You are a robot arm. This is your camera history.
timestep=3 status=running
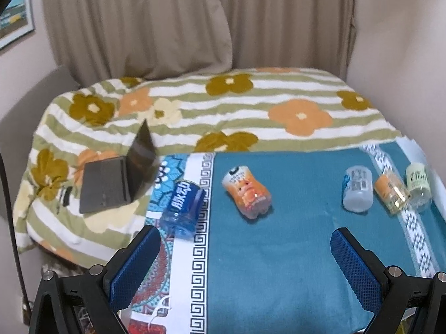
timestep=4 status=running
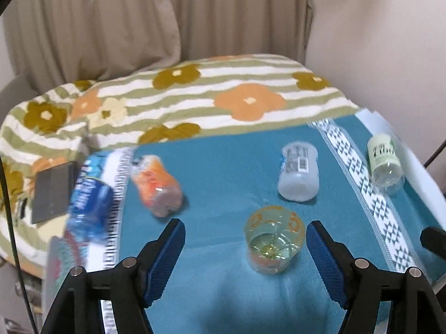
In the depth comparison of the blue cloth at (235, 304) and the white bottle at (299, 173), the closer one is the blue cloth.
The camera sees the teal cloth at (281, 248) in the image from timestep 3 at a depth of 317 millimetres.
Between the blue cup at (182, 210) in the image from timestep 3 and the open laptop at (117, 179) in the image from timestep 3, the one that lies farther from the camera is the open laptop.
